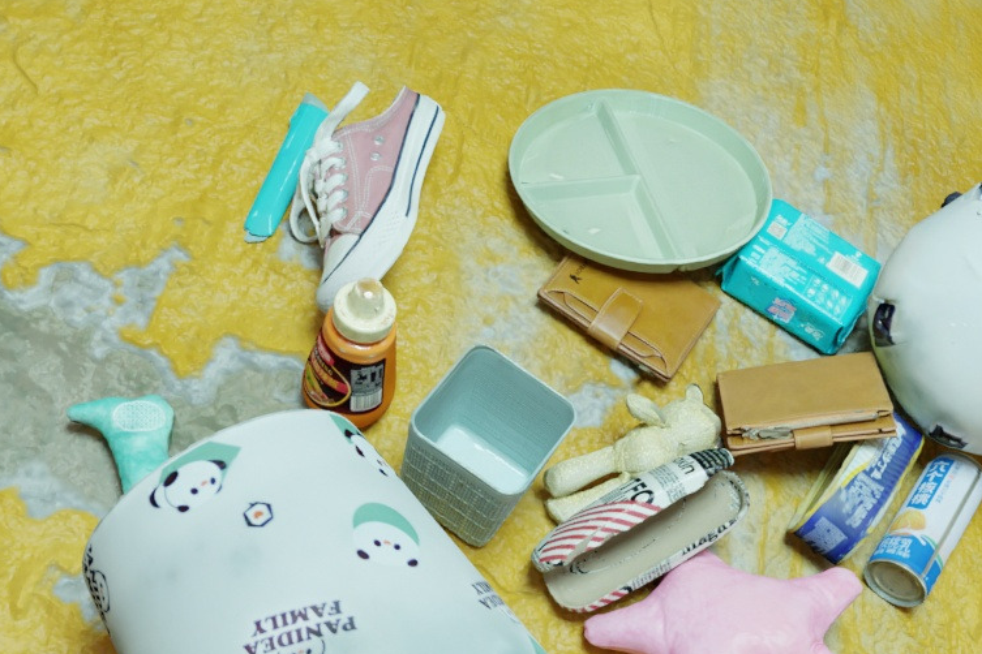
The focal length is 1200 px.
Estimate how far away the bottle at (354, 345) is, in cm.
82.8
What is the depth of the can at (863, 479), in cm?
95.8
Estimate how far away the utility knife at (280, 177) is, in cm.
96.1
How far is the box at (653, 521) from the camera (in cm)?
86.8
